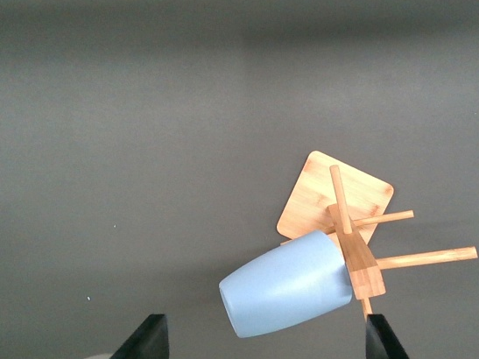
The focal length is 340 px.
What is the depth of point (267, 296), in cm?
28.7
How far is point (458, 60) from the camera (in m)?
0.553
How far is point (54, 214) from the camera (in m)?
0.641
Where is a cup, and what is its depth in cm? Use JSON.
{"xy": [299, 280], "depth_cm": 29.2}
